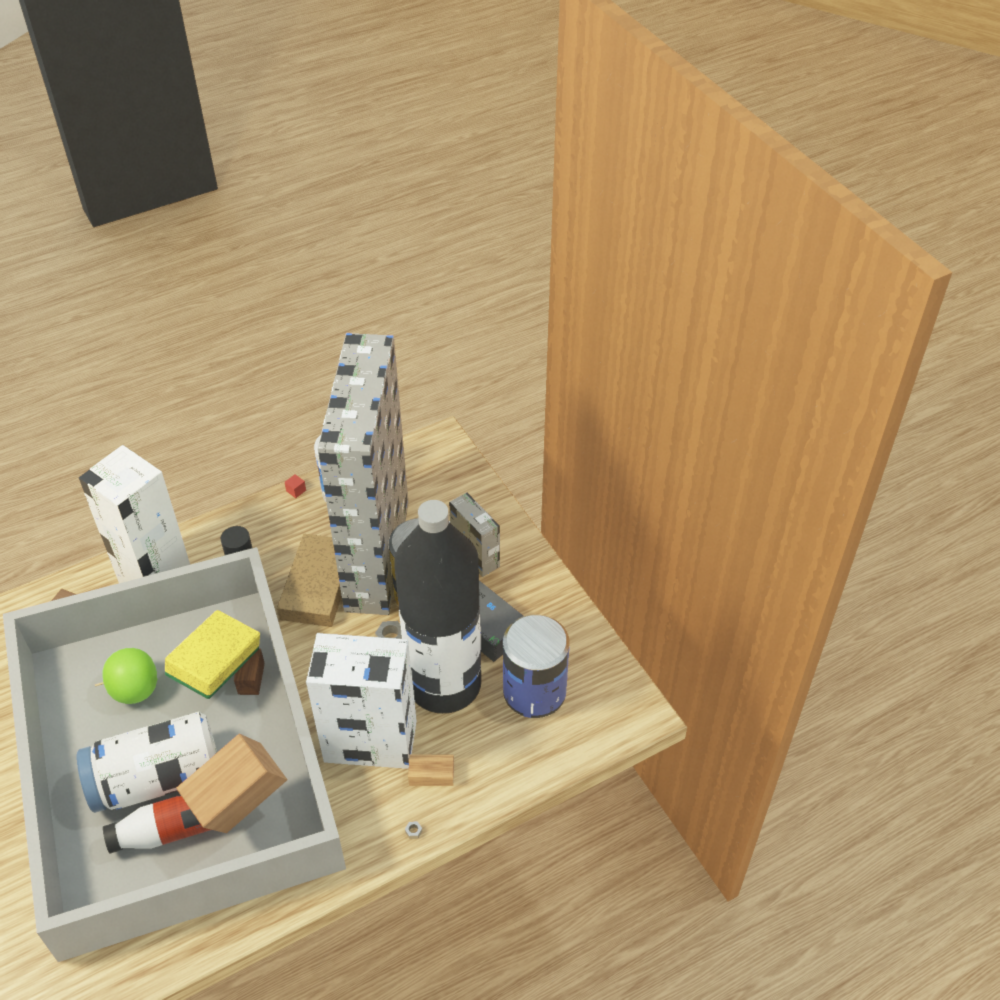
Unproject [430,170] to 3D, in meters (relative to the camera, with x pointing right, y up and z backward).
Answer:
(-0.183, 0.869, -3.281)

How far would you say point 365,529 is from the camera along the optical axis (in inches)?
55.58

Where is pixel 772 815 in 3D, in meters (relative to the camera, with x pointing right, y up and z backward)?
(0.454, -0.525, -2.071)

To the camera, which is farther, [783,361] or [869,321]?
[783,361]

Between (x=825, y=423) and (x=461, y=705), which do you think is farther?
(x=461, y=705)

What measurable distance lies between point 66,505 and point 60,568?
0.535ft

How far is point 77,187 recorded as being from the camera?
3.090 meters

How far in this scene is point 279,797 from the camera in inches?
54.01

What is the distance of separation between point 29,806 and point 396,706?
1.287 ft

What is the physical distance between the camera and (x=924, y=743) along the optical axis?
2159mm

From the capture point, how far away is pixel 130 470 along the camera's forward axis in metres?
1.423

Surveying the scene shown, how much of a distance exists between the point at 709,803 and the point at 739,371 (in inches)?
31.80

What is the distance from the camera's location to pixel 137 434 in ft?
8.697

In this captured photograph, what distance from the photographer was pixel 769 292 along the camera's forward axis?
1.244 metres

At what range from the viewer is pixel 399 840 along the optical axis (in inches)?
52.82

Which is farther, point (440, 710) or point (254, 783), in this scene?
point (440, 710)

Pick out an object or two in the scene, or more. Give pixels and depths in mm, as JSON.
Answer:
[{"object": "jar", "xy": [144, 762], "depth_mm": 1320}, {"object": "can", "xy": [535, 665], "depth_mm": 1358}]

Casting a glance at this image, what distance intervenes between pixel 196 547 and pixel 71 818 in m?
0.388
